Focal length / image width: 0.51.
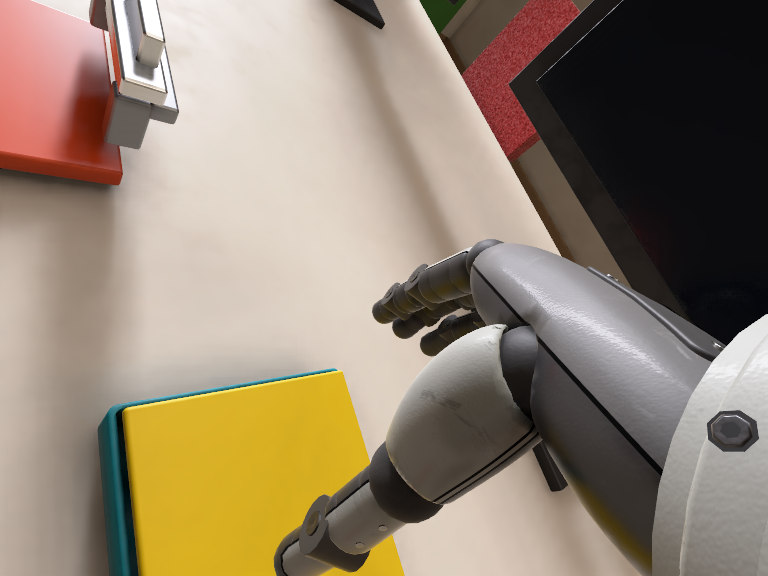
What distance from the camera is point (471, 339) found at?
8.1cm

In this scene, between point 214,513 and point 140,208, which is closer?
point 214,513

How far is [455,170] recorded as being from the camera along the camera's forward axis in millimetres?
584

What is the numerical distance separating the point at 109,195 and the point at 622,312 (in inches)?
10.78

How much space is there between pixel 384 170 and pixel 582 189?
0.686 ft

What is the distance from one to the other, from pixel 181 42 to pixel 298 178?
15.1 cm

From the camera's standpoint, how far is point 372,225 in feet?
1.285

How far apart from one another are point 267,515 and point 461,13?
13.554ft

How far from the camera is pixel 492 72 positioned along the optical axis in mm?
1560

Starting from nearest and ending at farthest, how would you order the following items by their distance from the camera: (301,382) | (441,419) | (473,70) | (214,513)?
(441,419) < (214,513) < (301,382) < (473,70)

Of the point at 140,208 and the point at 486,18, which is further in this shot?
the point at 486,18

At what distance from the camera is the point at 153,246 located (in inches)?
9.52

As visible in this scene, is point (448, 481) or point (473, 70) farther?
point (473, 70)

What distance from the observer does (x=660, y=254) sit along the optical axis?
0.357m

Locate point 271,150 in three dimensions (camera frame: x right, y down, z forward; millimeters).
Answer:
(-98, -120, 352)

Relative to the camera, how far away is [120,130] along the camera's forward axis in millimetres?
217

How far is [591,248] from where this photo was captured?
2.745 m

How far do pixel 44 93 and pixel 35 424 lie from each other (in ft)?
0.594

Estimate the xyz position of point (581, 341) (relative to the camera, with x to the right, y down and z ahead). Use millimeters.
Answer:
(32, 9, 65)

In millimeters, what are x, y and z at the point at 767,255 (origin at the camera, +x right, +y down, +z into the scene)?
(293, -25, 307)

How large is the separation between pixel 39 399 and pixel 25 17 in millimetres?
231

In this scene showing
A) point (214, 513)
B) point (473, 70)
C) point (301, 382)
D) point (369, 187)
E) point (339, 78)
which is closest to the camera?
point (214, 513)

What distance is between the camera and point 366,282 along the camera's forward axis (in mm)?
346
